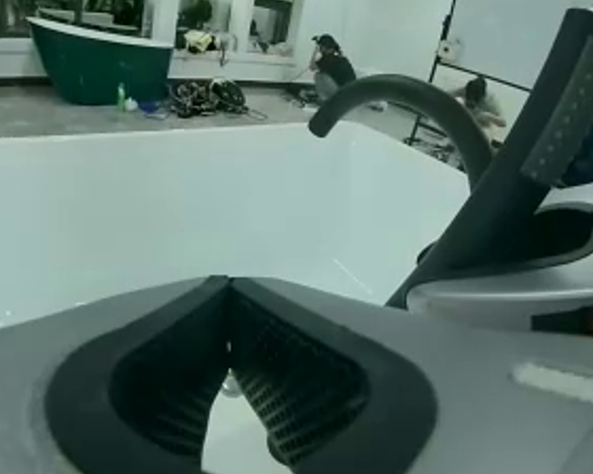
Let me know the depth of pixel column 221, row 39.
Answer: The camera is 288.7 centimeters from pixel column 221, row 39.
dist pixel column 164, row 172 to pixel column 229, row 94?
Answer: It comes to 210.4 centimeters.
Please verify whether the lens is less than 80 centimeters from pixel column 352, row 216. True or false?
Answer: False.
